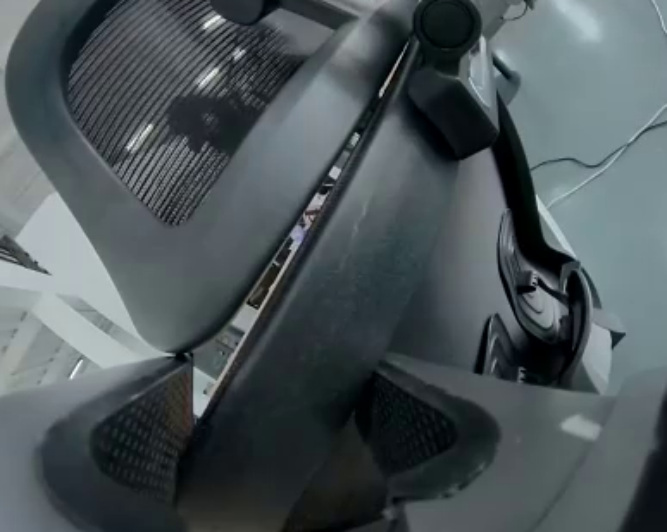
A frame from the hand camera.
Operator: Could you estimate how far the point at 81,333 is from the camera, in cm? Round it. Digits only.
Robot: 160
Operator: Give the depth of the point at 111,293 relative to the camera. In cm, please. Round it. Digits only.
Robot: 234
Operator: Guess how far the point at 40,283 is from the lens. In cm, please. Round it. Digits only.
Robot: 152
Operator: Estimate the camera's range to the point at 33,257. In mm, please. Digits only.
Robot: 1877
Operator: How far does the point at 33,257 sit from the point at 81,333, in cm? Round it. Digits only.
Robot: 161
